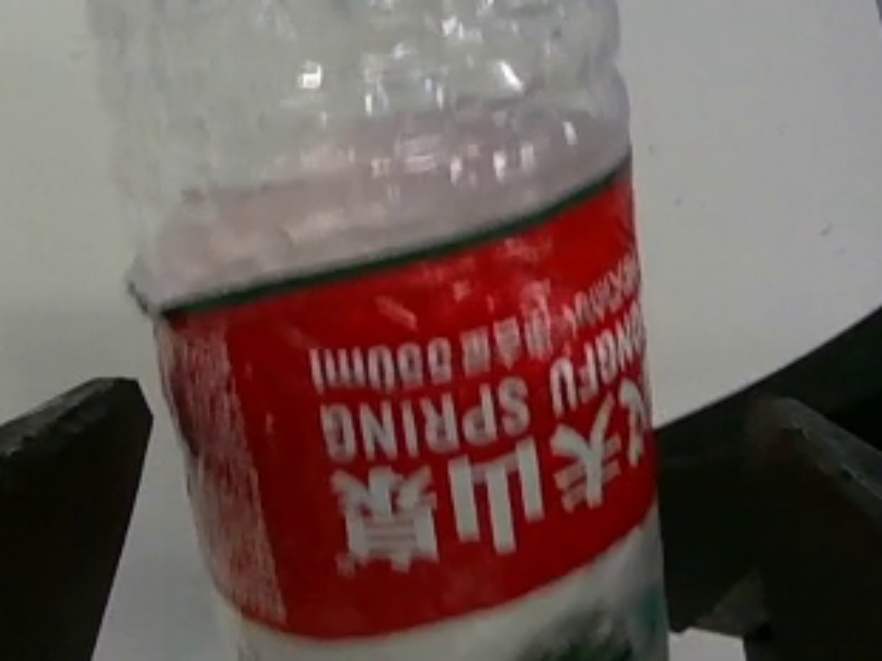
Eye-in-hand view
Does the red-white label near column 415, row 435 measure less than 36 mm from side to side?
no
Give me the depth of the red-white label near column 415, row 435. [millimeters]
about 131 mm
